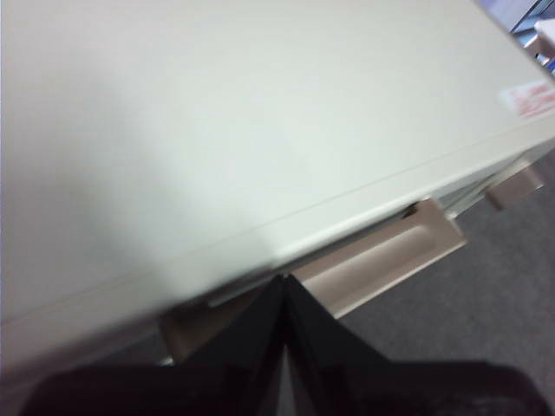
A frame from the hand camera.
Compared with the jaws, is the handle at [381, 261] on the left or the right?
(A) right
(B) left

A

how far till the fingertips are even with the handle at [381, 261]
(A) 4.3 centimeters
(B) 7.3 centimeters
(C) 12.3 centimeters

A

